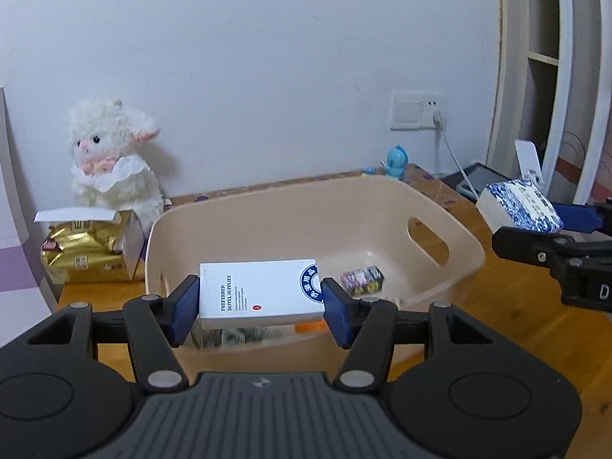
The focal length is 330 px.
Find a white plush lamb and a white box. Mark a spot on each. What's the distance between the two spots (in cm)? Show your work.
White plush lamb: at (111, 177), depth: about 45.2 cm
White box: at (247, 294), depth: about 14.7 cm
Offset across the image: about 23.4 cm
Depth offset = 45.2 - 14.7 = 30.5 cm
Straight-line distance = sqrt(offset across the image^2 + depth offset^2) = sqrt(23.4^2 + 30.5^2) = 38.4 cm
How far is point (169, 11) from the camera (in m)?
0.476
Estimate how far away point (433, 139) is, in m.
0.741
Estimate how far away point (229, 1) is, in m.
0.494
